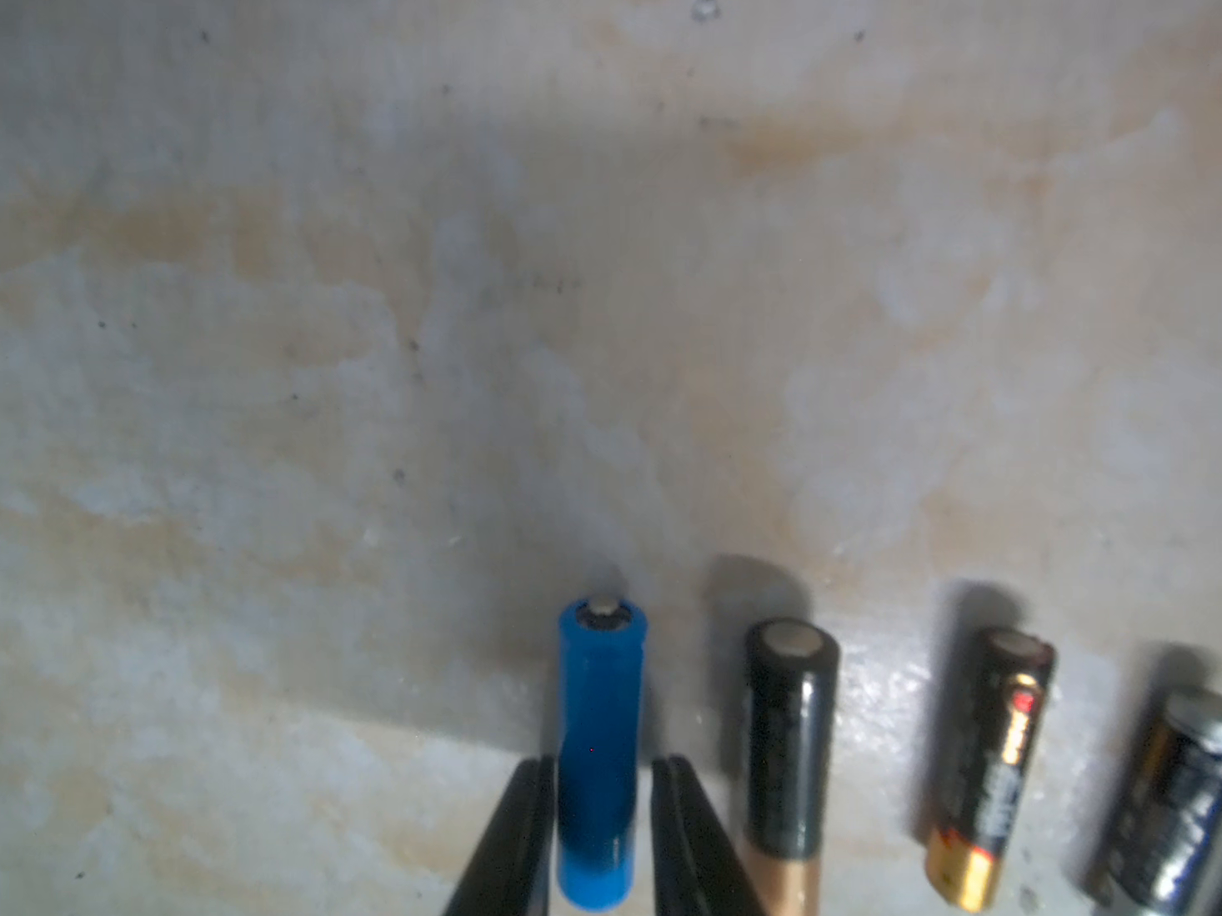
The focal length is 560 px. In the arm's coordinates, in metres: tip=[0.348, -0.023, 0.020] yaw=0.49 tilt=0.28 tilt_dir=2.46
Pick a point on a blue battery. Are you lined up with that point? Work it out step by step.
Blue battery: pixel (603, 693)
Going straight down, the gripper lands at: (617, 783)
Gap right in the image ≈ -0.001 m
Gap up in the image ≈ 0.020 m
Image right, in the arm's axes = (cos(yaw), sin(yaw)) = (cos(0.49), sin(0.49)) = (0.882, 0.471)
Image up, in the arm's axes = (-sin(yaw), cos(yaw)) = (-0.471, 0.882)
Move = gap right × image right + gap up × image up = -0.001 × (0.882, 0.471) + 0.020 × (-0.471, 0.882) = (-0.010, 0.017) m
New position = tip + move = (0.348, -0.023) + (-0.010, 0.017) = (0.338, -0.006) m
Length of the move = √((-0.010)² + 0.017²) = 0.01972 m
Lined up (within 0.02 m)? 0.01972 < 0.02, so yes
